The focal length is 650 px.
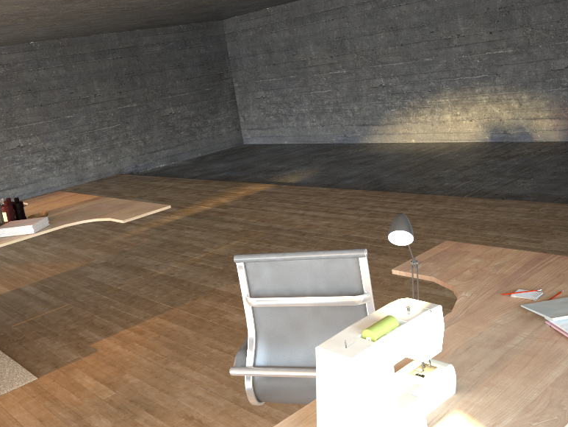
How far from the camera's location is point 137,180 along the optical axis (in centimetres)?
1060

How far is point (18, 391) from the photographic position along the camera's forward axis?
12.3 feet

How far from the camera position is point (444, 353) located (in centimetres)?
191

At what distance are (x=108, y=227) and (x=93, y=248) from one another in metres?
0.89

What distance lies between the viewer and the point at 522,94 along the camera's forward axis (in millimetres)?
8784

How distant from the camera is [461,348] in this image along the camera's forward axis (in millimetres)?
1916

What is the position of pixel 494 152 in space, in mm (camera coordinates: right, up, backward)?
(2738, 796, -8561)

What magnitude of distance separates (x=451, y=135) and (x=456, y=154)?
1.05 meters

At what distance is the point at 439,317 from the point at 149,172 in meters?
10.6

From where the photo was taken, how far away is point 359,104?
10.9m

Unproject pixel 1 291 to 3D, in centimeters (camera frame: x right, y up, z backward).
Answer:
(-248, -69, -569)

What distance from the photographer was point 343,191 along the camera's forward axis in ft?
24.2

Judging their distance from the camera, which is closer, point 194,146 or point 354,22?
point 354,22

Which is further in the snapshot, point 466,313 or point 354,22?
point 354,22

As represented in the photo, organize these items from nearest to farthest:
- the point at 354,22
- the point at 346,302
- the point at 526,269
1. the point at 346,302
2. the point at 526,269
3. the point at 354,22

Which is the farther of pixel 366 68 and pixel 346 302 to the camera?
pixel 366 68

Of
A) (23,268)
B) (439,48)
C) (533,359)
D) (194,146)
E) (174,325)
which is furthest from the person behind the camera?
(194,146)

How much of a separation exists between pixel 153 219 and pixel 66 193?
74.5 inches

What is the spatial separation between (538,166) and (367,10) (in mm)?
4157

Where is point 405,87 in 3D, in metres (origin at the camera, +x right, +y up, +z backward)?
(1.91, 1.96, -10.12)

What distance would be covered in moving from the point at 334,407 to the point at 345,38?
389 inches

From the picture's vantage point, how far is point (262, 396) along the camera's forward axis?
2241 mm

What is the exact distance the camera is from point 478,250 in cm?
267
